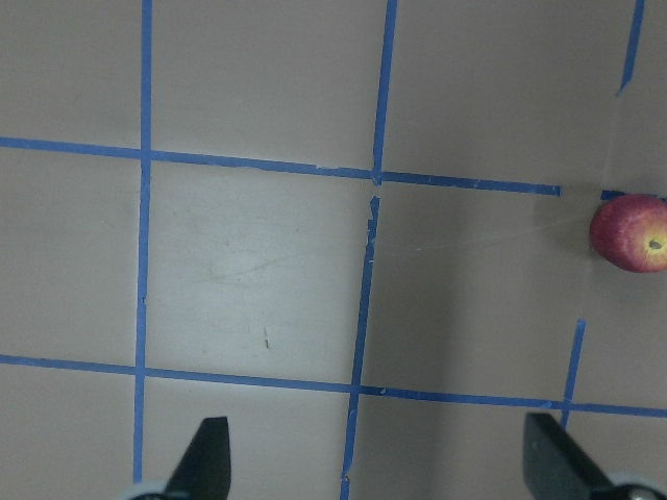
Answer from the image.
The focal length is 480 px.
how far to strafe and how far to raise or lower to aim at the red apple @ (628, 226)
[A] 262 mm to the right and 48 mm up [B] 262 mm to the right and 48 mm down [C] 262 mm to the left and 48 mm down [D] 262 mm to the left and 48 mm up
A
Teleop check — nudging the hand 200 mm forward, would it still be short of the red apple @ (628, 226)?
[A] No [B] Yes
B
